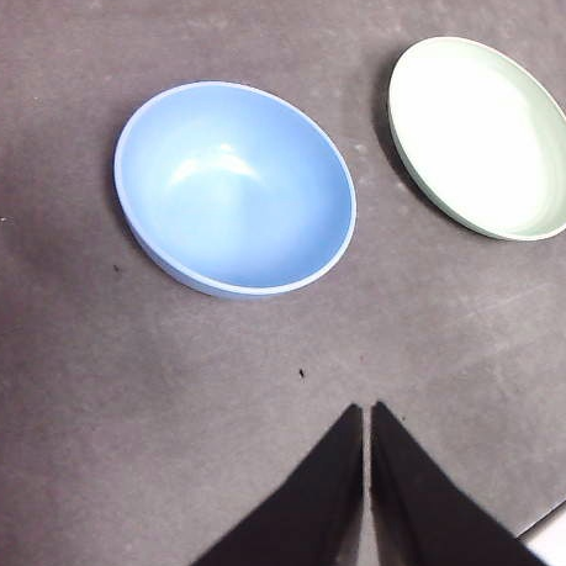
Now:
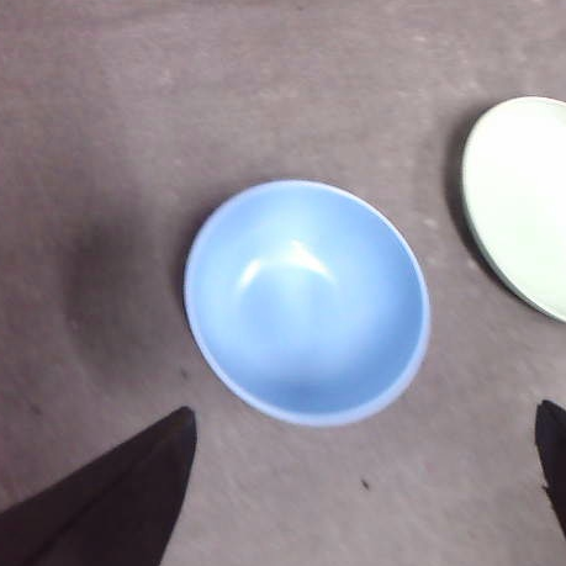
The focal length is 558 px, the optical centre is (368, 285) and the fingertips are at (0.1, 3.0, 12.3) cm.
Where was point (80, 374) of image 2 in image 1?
[10, 264]
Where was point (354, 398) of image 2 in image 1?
[287, 277]
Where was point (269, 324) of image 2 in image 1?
[201, 222]
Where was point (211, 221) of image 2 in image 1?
[138, 113]
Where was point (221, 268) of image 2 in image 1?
[150, 161]
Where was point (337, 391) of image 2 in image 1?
[270, 276]
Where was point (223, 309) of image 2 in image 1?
[155, 197]
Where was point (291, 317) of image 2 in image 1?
[223, 216]
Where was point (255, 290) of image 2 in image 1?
[187, 189]
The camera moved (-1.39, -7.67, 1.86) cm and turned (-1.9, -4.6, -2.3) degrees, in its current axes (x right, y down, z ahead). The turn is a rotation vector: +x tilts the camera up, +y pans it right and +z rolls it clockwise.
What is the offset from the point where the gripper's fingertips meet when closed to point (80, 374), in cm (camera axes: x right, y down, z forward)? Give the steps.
In image 1: (10, 264)
Lens distortion: small
Without the rotation = (10, 264) rotated by (1.9, 4.6, 2.3) degrees = (71, 234)
Shift in y = 234 - 374 = -140 px
Pixels from centre = 234 - 285 = -51 px
Depth = (focal length * move down - pixels from centre * move ahead) / shift = (558 * (-7.67) - (-51) * 1.86) / (-140) = (-4279.86 - (-94.86)) / (-140) = -4185 / (-140) = 29.9 cm
Right of the camera = (x - centre x) * depth / focal length = (80 - 368) * 29.9 / 558 = -15.4 cm
Down from the camera = (y - centre y) * depth / focal length = (374 - 285) * 29.9 / 558 = 4.8 cm
From the fingertips = (right, down, depth) - fingertips = (-15.4, 4.8, 29.9) - (0.1, 3.0, 12.3) = (-15.5, 1.8, 17.6) cm
Between the fingers? no
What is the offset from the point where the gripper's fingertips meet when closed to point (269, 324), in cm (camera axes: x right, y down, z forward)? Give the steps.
In image 1: (201, 222)
Lens distortion: small
Without the rotation = (201, 222) rotated by (1.9, 4.6, 2.3) degrees = (251, 199)
Shift in y = 199 - 324 = -125 px
Pixels from centre = 199 - 285 = -86 px
Depth = (focal length * move down - pixels from centre * move ahead) / shift = (558 * (-7.67) - (-86) * 1.86) / (-125) = (-4279.86 - (-159.96)) / (-125) = -4119.9 / (-125) = 33.0 cm
Right of the camera = (x - centre x) * depth / focal length = (269 - 368) * 33.0 / 558 = -5.9 cm
Down from the camera = (y - centre y) * depth / focal length = (324 - 285) * 33.0 / 558 = 2.3 cm
From the fingertips = (right, down, depth) - fingertips = (-5.9, 2.3, 33.0) - (0.1, 3.0, 12.3) = (-6.0, -0.7, 20.7) cm
Between the fingers? no
